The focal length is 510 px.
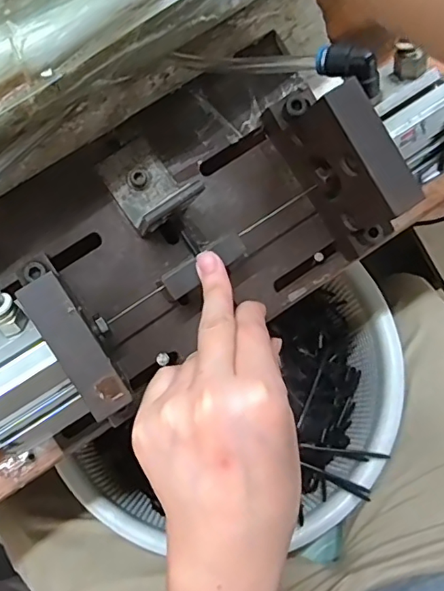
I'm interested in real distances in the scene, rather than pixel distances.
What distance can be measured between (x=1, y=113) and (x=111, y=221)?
0.098 metres

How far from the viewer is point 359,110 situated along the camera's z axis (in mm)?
259

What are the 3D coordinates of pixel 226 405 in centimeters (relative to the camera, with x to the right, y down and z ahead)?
(0.1, 4.4, 20.4)

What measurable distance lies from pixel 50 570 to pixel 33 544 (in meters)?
0.031

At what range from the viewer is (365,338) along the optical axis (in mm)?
557

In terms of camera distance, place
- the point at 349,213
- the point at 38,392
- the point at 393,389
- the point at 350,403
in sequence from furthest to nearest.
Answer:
the point at 350,403 → the point at 393,389 → the point at 349,213 → the point at 38,392

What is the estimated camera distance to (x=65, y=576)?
436mm

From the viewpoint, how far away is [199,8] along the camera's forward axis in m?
0.240

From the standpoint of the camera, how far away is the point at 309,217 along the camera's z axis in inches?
13.00

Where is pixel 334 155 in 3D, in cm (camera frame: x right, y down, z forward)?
(5.8, -7.3, 28.1)

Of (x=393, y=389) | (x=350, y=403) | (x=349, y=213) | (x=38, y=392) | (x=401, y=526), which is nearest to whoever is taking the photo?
(x=38, y=392)

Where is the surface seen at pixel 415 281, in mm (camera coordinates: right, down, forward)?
(226, -15, 634)

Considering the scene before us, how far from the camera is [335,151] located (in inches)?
10.94

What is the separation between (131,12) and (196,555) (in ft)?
0.773

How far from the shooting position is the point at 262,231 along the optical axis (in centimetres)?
32.2

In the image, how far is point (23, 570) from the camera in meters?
0.463

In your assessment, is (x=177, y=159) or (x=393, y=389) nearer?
(x=177, y=159)

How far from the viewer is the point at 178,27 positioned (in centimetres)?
23.9

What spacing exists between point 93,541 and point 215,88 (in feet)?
1.286

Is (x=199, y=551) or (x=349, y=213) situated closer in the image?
(x=199, y=551)

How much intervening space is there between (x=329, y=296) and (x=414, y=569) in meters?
0.272

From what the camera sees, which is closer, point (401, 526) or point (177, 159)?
point (177, 159)
